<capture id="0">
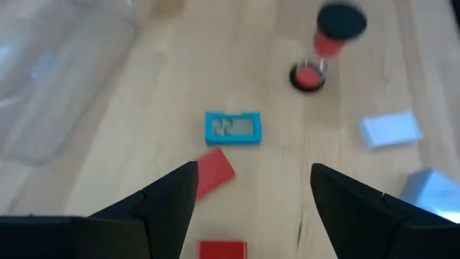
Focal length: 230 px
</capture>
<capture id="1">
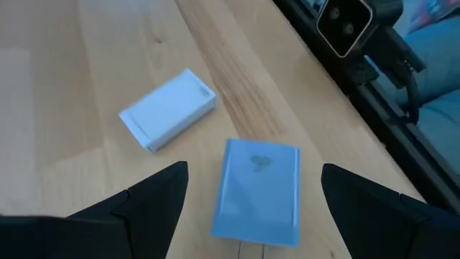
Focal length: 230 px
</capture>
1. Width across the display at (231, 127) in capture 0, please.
35 mm.
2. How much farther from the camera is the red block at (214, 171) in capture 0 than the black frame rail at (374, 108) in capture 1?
60 mm.
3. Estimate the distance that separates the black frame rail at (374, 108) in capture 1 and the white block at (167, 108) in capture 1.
155 mm.
